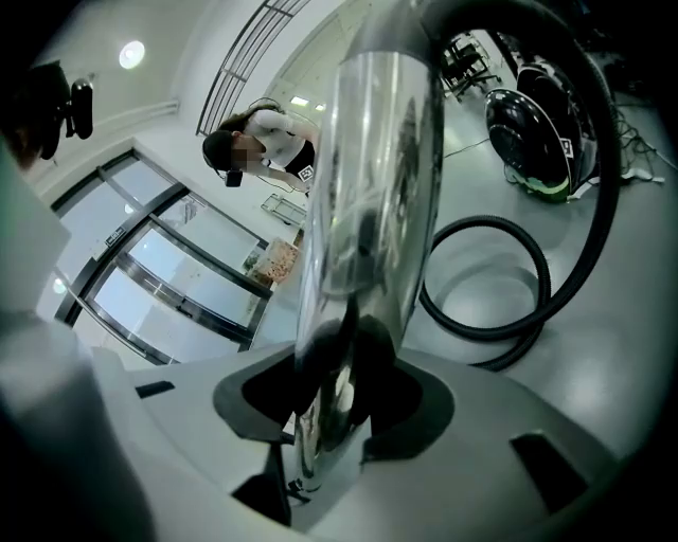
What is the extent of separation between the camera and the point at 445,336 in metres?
0.441

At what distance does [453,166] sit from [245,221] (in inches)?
128.78

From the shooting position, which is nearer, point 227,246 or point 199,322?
point 199,322

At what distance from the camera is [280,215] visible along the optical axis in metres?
3.237

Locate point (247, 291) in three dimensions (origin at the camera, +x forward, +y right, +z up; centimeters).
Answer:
(251.0, -149.3, -48.6)

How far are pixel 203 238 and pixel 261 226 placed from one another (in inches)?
42.72

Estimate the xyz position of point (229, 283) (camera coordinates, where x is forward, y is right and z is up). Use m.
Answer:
(2.358, -1.746, -0.331)

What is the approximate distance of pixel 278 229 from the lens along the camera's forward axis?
3.169 metres

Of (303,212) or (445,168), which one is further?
(303,212)

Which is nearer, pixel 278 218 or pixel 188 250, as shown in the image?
pixel 188 250

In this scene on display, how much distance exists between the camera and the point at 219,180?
8.574 feet

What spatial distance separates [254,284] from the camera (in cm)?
259.8

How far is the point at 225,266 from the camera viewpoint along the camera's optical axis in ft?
7.770

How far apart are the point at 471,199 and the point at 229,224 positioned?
11.583 ft

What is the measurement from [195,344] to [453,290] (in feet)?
9.165

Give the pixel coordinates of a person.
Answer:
(266, 139)

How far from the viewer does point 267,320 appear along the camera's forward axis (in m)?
2.160

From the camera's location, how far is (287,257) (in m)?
2.774
